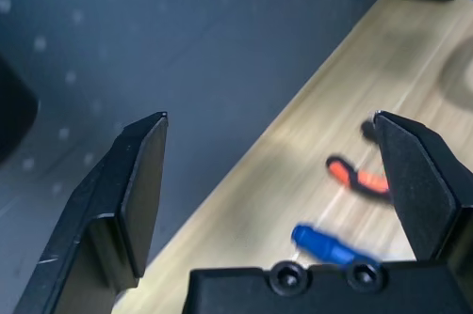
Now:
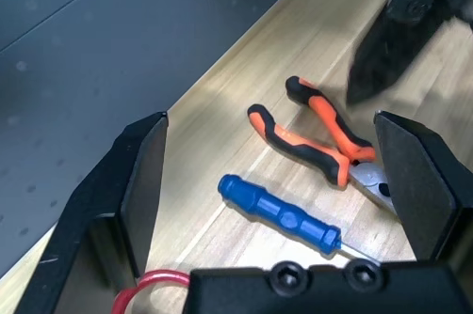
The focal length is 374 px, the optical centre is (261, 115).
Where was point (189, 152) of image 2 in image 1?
[261, 201]
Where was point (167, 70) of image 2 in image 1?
[237, 124]
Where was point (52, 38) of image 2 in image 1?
[142, 105]
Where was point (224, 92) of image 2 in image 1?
[291, 141]
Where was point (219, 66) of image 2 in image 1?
[284, 116]
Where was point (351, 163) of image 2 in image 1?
hidden
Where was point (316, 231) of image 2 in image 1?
hidden
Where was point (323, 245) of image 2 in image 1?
hidden
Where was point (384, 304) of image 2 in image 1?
on the gripper
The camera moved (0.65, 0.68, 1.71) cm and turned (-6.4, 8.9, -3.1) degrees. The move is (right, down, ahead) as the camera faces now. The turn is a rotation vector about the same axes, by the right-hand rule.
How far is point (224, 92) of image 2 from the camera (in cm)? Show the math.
Match in image 1: (291, 141)
Lens distortion: small
Corrected for the turn = (291, 141) rotated by (6.4, -8.9, 3.1) degrees = (232, 99)
Shift in x = 232 − 224 = 8 px, too small to triangulate
Estimated depth ≈ 36.8 cm
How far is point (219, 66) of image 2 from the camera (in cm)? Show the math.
Match in image 1: (284, 116)
Lens distortion: small
Corrected for the turn = (284, 116) rotated by (6.4, -8.9, 3.1) degrees = (227, 74)
Shift in x = 227 − 219 = 8 px, too small to triangulate
Estimated depth ≈ 39.0 cm
